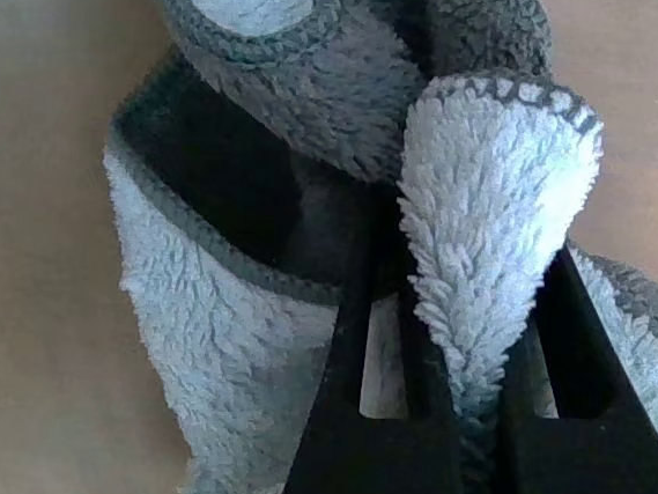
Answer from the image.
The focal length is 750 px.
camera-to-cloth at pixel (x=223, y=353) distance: 13.4 cm
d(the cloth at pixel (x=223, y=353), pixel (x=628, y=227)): 15.5 cm
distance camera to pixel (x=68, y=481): 17.9 cm
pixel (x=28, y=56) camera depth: 16.2 cm
